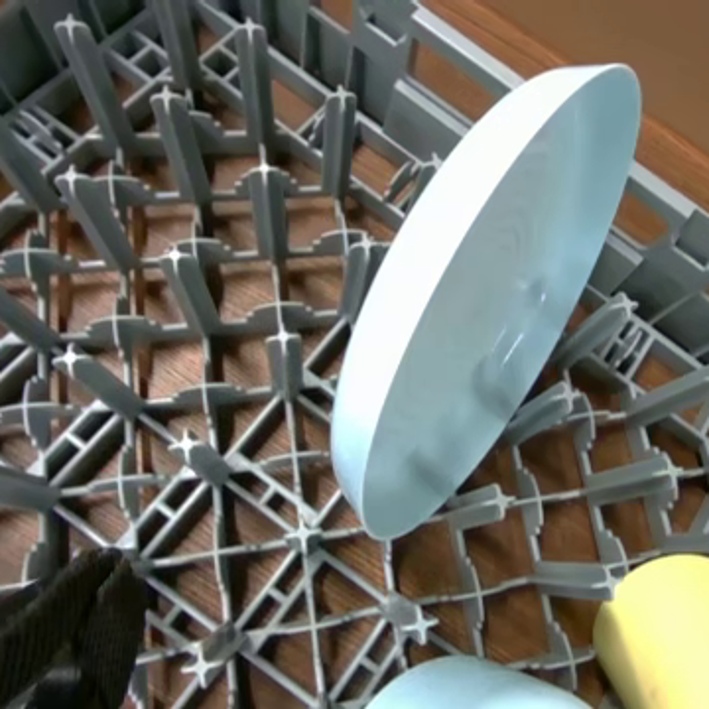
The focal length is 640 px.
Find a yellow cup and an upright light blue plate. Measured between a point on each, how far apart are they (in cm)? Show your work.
Yellow cup: pixel (696, 631), depth: about 24.7 cm
Upright light blue plate: pixel (487, 296), depth: about 27.8 cm
Gap in the image plane: about 15.5 cm
Depth gap = 27.8 - 24.7 = 3.1 cm
Distance = sqrt(gap in the image plane^2 + depth gap^2) = sqrt(15.5^2 + 3.1^2) = 15.8 cm
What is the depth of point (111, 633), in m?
0.088
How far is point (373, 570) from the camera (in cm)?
30.9
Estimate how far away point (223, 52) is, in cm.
37.0
